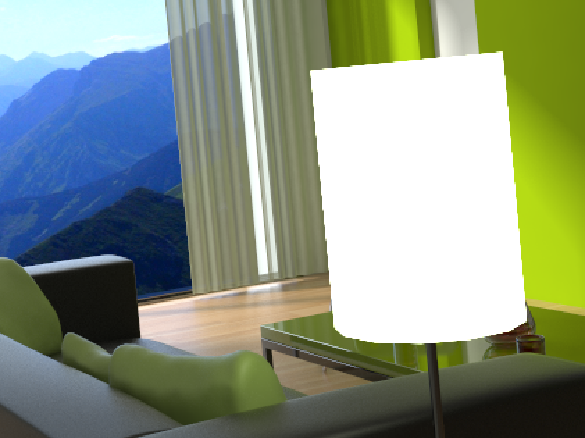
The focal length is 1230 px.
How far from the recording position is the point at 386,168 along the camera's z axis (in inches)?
69.3

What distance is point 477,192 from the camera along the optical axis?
177cm

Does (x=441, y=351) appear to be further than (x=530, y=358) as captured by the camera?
Yes

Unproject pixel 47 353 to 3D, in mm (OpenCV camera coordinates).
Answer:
(-814, 449, 4095)

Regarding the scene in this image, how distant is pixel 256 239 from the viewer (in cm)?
722

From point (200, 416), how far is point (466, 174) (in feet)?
2.97

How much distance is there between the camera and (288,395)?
136 inches

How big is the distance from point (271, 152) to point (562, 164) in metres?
1.87

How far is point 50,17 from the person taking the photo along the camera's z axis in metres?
12.7

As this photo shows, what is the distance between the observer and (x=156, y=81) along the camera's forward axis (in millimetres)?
12863

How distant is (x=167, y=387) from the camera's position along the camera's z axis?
8.20ft

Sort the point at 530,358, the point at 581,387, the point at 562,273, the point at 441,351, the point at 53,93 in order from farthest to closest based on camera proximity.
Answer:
1. the point at 53,93
2. the point at 562,273
3. the point at 441,351
4. the point at 530,358
5. the point at 581,387

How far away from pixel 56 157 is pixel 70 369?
10266 millimetres

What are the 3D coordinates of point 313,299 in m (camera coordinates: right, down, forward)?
(0.11, 0.43, 6.76)

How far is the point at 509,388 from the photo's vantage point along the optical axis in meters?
2.35

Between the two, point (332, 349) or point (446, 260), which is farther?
point (332, 349)

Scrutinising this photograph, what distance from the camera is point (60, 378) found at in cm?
267

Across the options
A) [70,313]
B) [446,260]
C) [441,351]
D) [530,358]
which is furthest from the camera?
[70,313]

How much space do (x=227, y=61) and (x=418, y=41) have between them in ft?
3.59

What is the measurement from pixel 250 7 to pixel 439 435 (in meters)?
5.44

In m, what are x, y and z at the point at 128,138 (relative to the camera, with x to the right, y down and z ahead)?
(-1.73, -0.85, 12.91)

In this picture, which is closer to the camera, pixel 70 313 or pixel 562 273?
pixel 70 313

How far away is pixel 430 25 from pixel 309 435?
4.95 metres
